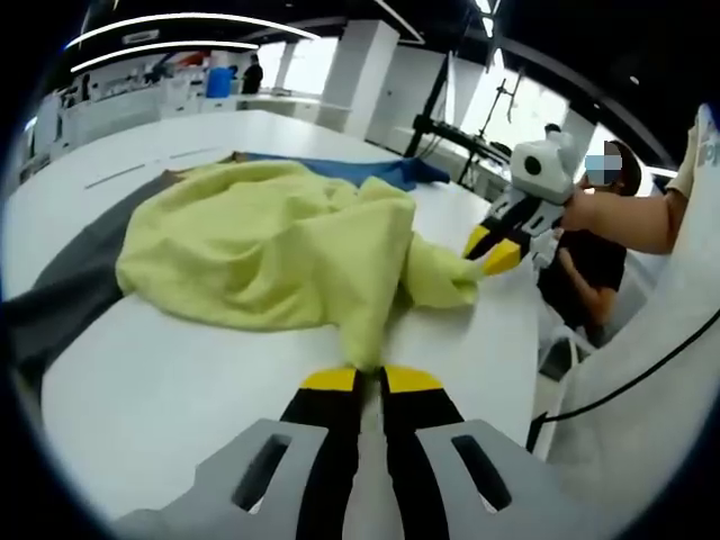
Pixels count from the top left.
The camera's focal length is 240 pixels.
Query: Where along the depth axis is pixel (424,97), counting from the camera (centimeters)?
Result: It's about 362.3 centimeters away.
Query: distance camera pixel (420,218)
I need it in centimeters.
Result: It's roughly 31.1 centimeters from the lens.
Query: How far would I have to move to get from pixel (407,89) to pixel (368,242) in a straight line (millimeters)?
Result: roughly 4965 millimeters
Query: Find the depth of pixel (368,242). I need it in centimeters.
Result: Maybe 13.5 centimeters.
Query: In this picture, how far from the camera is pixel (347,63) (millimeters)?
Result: 3019 millimeters from the camera.
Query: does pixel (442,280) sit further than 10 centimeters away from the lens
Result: yes
